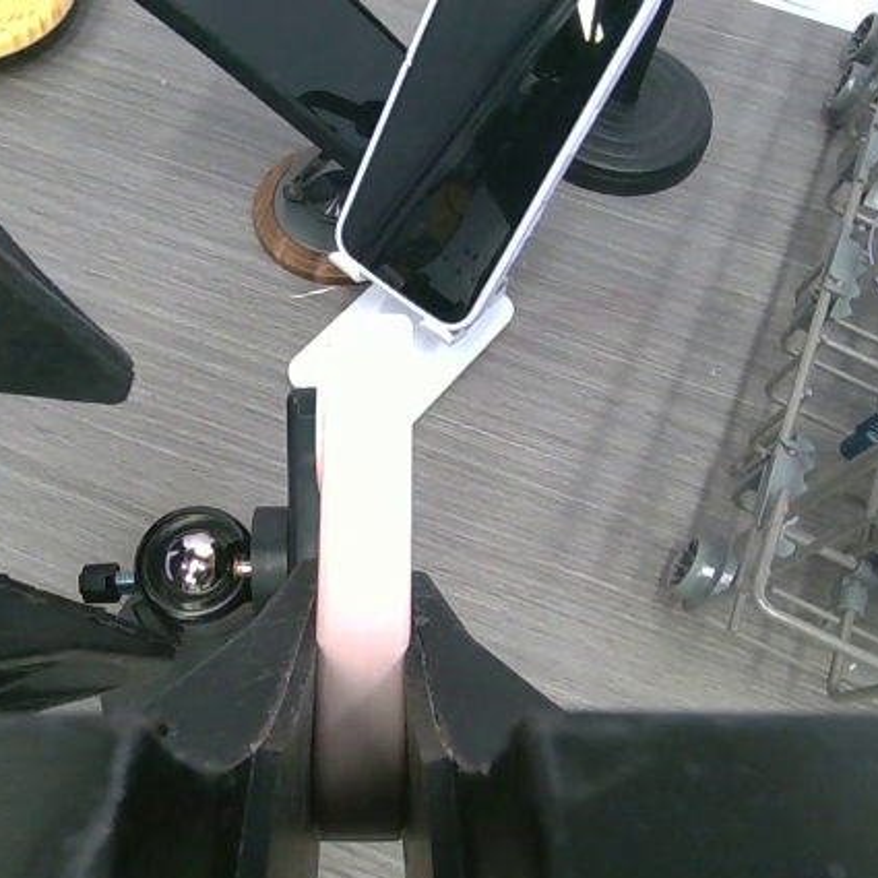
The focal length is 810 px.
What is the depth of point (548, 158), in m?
0.296
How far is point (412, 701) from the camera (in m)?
0.089
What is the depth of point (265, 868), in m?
0.065
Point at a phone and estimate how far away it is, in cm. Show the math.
Position in the image: (505, 83)
Opposite edges: (396, 78), (563, 174)
Size in the image = √((563 - 396)² + (174 - 78)²) = 193 px
True size ≈ 7.6 cm
Distance from the camera = focal length × true size / size in the image = 810 × 7.6 / 193 = 31.9 cm
